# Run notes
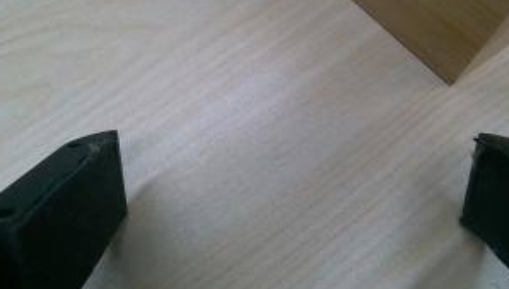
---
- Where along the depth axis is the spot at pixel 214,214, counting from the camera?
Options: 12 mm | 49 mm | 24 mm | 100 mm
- 100 mm
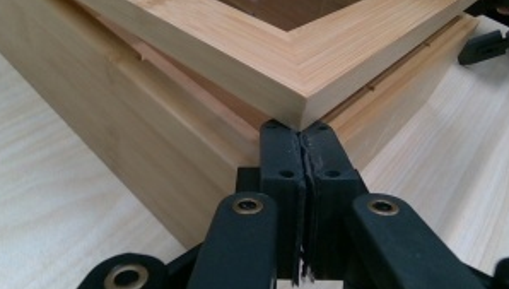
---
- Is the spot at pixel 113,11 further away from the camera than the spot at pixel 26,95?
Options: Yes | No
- No
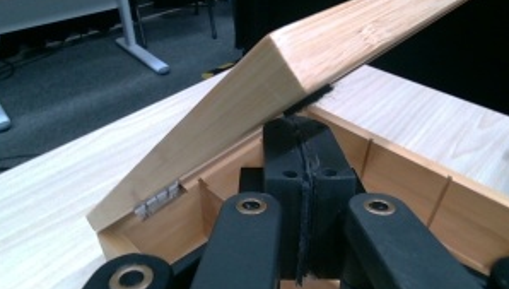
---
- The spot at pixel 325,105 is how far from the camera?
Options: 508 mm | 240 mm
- 508 mm
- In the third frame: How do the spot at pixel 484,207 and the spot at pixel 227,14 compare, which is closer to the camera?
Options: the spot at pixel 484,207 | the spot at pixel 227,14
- the spot at pixel 484,207
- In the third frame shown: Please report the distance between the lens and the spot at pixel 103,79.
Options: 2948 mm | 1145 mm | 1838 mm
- 1838 mm
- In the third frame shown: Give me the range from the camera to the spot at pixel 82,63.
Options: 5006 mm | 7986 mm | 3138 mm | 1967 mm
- 1967 mm
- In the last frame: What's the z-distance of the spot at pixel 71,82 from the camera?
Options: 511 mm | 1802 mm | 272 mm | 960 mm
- 1802 mm
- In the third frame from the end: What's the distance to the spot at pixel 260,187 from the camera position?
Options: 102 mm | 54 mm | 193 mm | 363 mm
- 102 mm
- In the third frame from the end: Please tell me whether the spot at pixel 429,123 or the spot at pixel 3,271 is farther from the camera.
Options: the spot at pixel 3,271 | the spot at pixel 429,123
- the spot at pixel 429,123
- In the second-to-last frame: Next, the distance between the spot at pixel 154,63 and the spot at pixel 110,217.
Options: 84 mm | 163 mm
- 84 mm
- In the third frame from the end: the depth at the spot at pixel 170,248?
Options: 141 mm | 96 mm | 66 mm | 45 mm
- 96 mm
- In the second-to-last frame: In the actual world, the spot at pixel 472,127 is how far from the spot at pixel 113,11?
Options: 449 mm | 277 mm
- 277 mm
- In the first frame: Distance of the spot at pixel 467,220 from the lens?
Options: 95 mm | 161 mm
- 95 mm
